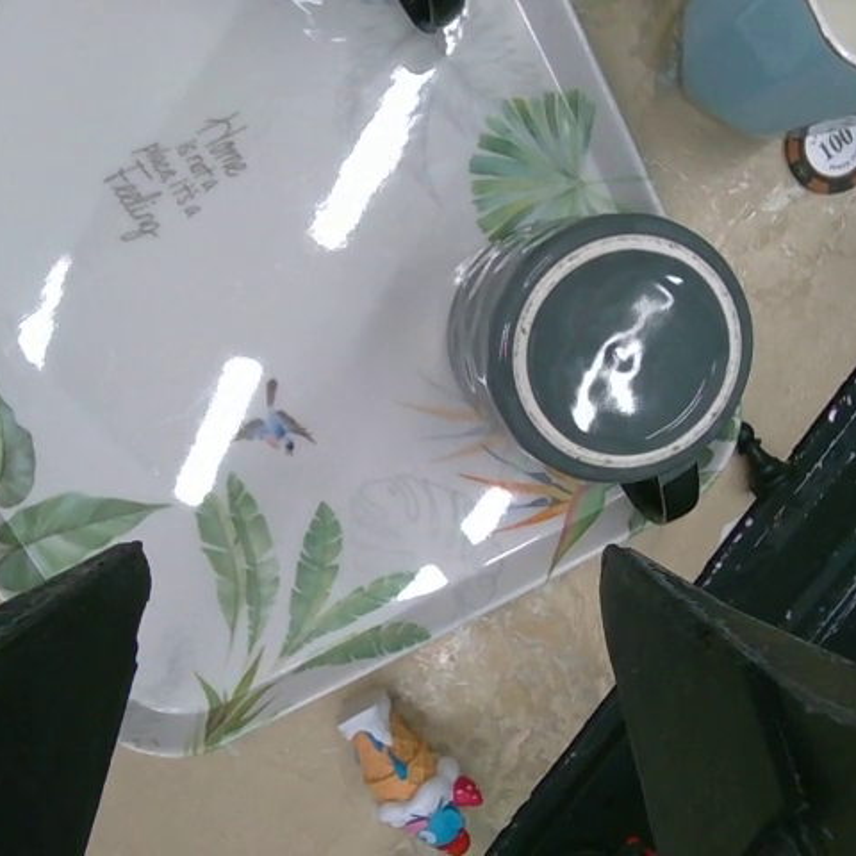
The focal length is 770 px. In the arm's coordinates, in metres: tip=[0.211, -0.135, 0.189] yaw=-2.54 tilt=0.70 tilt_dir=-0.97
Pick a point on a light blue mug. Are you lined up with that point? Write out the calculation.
Light blue mug: pixel (794, 63)
Spot straight below the gripper: (390, 435)
Gap right in the picture ≈ 0.116 m
Gap up in the picture ≈ 0.122 m
Picture right, in the arm's axes = (cos(yaw), sin(yaw)) = (cos(-2.54), sin(-2.54)) = (-0.824, -0.566)
Picture up, in the arm's axes = (-sin(yaw), cos(yaw)) = (0.566, -0.824)
Move = gap right × picture right + gap up × picture up = 0.116 × (-0.824, -0.566) + 0.122 × (0.566, -0.824) = (-0.027, -0.166) m
Target = tip + move = (0.211, -0.135) + (-0.027, -0.166) = (0.184, -0.301) m
Length of the move = √((-0.027)² + (-0.166)²) = 0.168 m
Lined up (within 0.02 m)? 0.168 ≥ 0.02, so no
